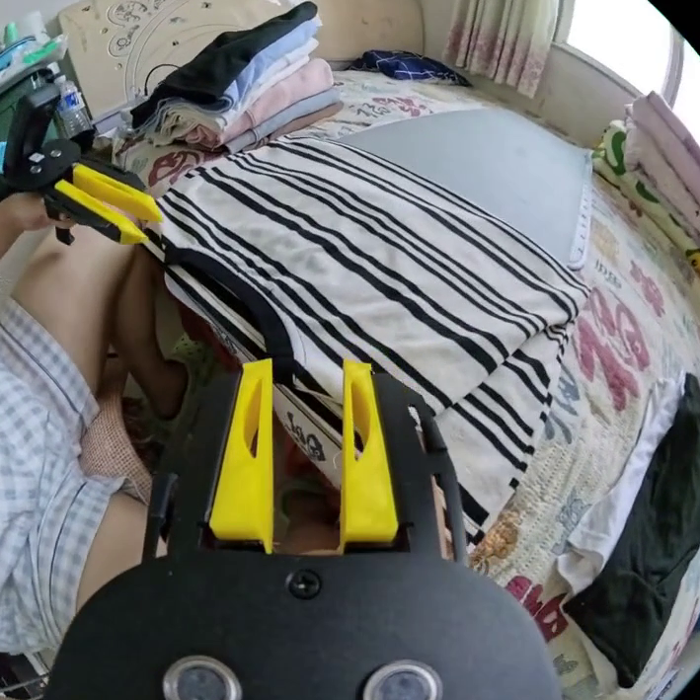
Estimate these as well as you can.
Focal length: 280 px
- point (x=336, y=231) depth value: 16.1 inches
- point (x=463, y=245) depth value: 16.8 inches
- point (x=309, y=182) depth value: 18.8 inches
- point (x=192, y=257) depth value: 13.9 inches
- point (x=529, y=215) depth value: 20.1 inches
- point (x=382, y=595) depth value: 1.6 inches
